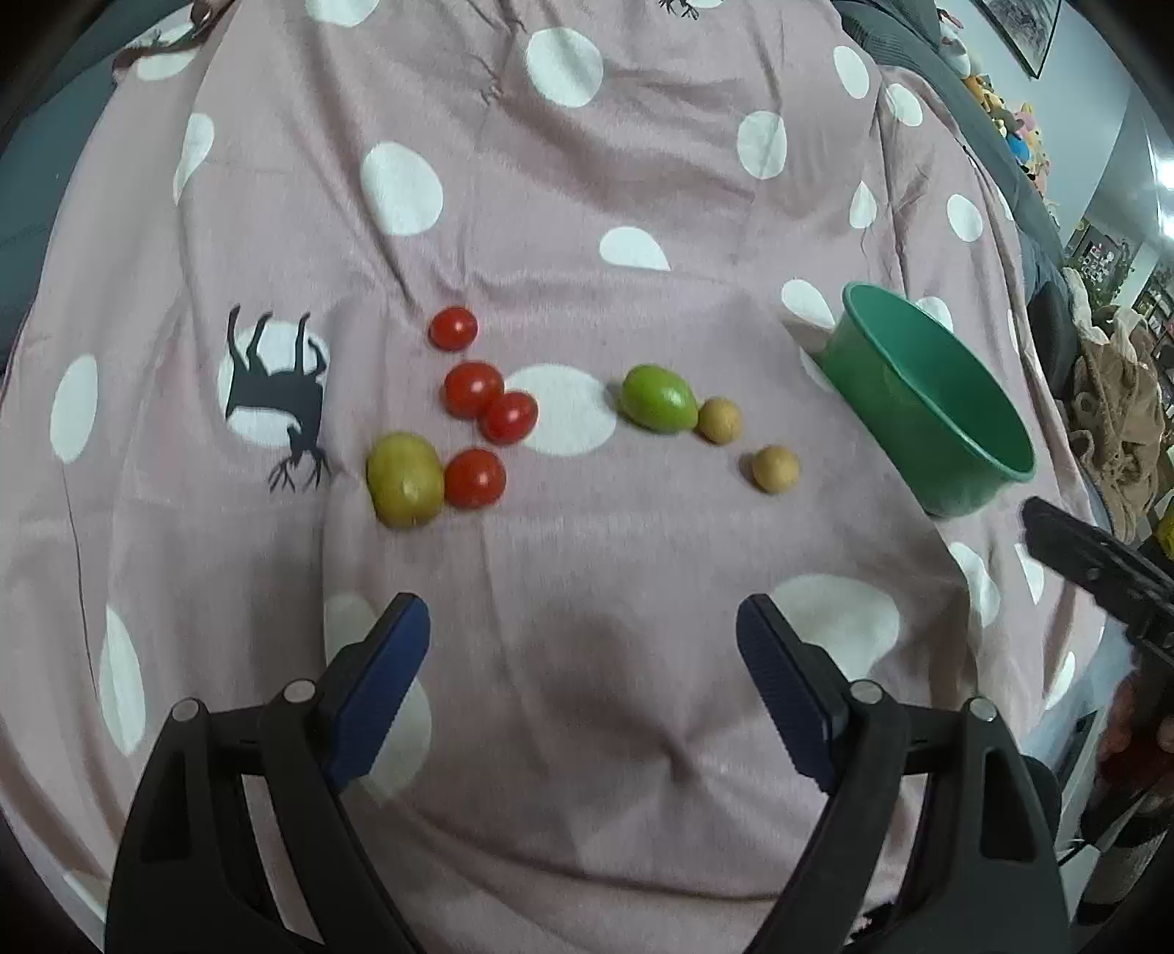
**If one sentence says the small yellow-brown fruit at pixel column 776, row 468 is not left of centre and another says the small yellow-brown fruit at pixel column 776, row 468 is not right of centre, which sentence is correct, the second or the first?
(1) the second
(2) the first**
(2)

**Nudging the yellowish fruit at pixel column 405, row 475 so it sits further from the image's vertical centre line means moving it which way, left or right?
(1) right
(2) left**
(2)

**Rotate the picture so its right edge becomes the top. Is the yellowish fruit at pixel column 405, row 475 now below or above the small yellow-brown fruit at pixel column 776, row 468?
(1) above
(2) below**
(2)

